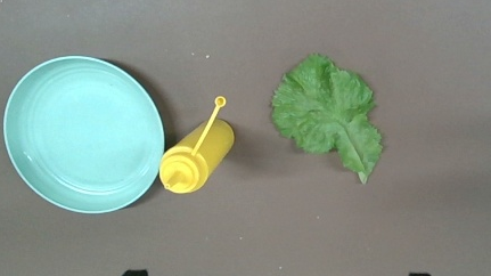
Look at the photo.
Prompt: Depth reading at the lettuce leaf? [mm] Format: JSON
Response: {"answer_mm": 537}

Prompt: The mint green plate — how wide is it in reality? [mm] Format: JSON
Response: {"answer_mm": 197}

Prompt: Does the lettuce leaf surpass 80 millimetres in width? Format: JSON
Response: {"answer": true}

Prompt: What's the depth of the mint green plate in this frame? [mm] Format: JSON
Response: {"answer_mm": 556}

